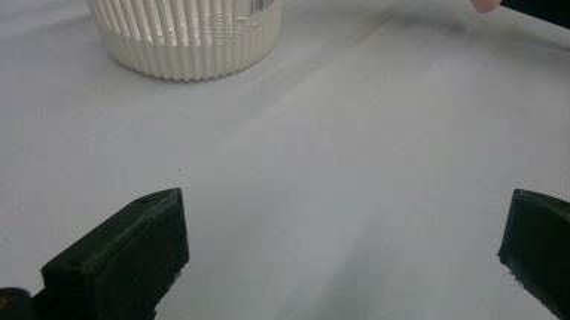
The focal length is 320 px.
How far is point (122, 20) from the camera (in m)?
0.211
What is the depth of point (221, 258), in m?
0.164
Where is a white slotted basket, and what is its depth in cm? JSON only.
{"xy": [189, 37], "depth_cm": 22.0}
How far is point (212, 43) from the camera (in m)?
0.230
